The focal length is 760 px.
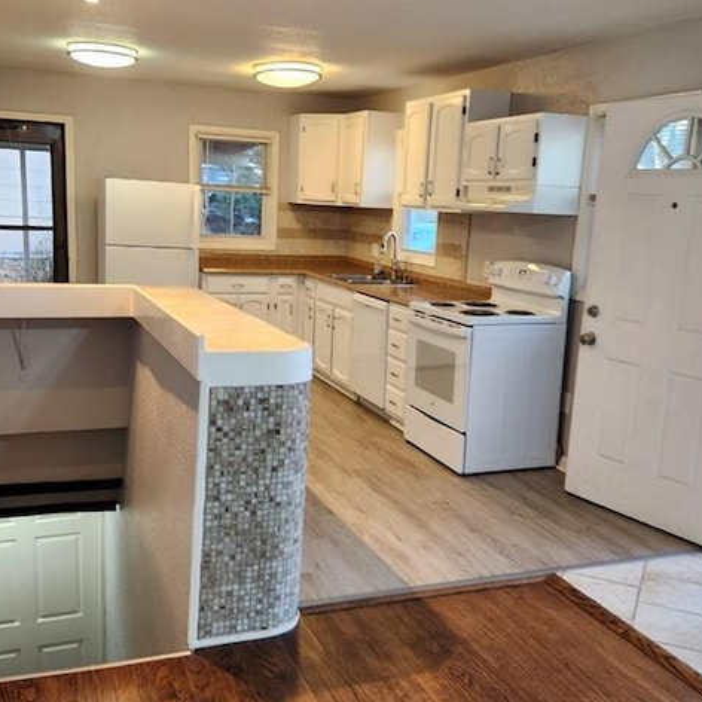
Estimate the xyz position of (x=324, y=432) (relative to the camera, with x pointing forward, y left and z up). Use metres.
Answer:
(4.92, 0.17, -0.52)

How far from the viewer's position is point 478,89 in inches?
194

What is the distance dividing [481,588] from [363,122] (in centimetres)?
426

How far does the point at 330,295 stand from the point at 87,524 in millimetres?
2475

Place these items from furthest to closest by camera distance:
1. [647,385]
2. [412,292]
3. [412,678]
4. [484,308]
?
[412,292], [484,308], [647,385], [412,678]

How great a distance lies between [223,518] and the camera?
2.28 m

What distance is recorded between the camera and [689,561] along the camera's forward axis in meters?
3.25

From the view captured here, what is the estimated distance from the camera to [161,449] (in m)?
3.02

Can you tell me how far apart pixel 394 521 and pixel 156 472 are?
1.11m

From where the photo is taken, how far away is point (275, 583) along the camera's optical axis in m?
2.39

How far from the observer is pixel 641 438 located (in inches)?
142

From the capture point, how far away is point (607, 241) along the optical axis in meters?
3.71

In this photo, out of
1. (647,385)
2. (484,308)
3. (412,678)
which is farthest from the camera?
(484,308)

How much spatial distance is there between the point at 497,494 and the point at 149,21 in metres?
3.09

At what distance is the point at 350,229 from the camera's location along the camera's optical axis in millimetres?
7283

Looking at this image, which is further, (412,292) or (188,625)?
(412,292)

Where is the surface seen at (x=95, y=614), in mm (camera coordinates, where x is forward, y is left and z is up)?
(4812, 1622, -1678)

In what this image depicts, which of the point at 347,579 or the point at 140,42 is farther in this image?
the point at 140,42

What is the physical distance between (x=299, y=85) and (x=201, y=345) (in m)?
3.65

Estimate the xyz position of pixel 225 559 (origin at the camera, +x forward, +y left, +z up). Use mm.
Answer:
(2319, 384, -639)

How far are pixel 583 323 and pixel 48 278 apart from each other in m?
4.61

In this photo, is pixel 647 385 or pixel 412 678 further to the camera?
pixel 647 385

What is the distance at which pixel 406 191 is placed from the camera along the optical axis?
542 centimetres
